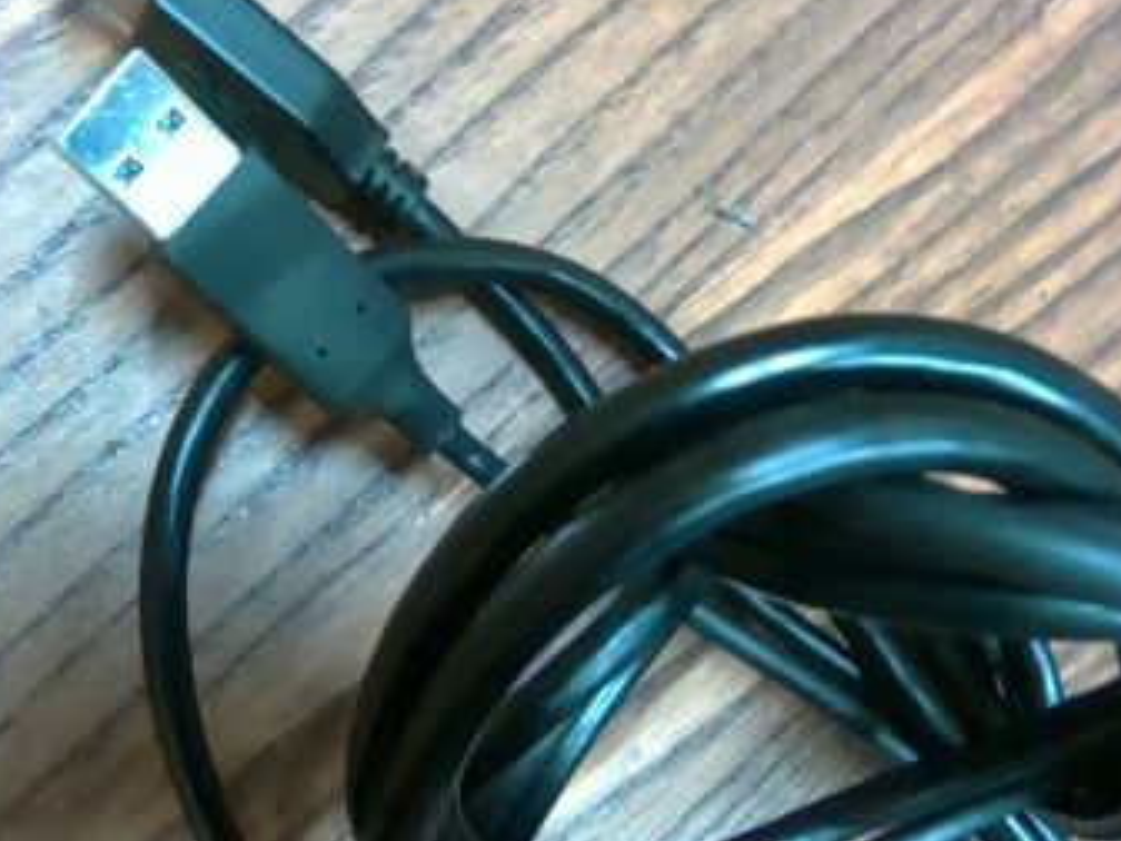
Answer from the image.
The image puts the black USB plug located at <231, 225> at a depth of 10.4 cm.
From the image, the width of the black USB plug located at <231, 225> is estimated at 1.3 cm.
Physically, the black USB plug located at <231, 225> is about 5.1 cm in length.
